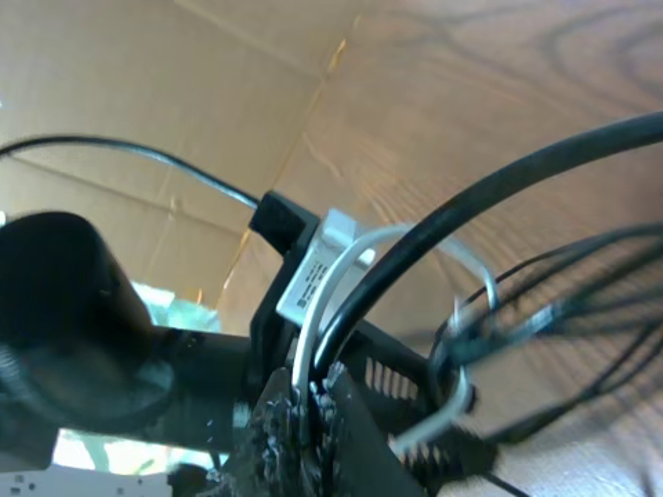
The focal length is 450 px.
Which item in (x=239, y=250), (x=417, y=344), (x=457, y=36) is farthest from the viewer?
(x=239, y=250)

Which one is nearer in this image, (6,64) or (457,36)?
(457,36)

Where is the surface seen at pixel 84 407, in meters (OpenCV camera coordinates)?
(-0.102, 0.066, 0.178)

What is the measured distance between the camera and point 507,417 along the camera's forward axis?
1.216 feet

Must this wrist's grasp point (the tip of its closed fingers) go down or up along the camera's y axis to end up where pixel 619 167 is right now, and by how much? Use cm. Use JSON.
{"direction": "up", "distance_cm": 9.7}

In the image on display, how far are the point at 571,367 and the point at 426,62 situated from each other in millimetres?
451

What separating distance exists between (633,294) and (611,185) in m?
0.09

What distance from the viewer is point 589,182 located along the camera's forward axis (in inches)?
14.69

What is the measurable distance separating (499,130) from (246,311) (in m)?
0.61

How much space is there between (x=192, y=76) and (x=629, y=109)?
727 mm

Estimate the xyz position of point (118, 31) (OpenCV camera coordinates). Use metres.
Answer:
(-0.379, -0.386, 0.765)

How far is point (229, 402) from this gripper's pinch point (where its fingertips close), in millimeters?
118

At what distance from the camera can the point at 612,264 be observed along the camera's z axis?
1.102 ft

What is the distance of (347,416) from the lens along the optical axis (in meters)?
0.07

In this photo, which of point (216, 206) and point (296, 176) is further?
point (216, 206)

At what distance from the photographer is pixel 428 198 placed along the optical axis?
1.759 ft

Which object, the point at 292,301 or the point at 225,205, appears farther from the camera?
the point at 225,205

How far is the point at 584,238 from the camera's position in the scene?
0.36 meters

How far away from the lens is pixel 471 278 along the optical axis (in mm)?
446

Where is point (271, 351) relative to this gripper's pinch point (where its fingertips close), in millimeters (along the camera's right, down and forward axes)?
(-22, 14, 113)

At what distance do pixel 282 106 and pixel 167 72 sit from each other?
0.769ft

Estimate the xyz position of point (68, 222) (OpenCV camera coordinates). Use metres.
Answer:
(-0.102, -0.010, 0.166)

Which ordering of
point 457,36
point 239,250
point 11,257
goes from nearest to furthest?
1. point 11,257
2. point 457,36
3. point 239,250

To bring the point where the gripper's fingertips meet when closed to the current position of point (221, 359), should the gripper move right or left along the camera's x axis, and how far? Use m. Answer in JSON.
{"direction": "left", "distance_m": 0.046}

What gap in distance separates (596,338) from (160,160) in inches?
32.86

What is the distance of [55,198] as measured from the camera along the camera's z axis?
87.3cm

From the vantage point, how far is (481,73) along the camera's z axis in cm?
52.4
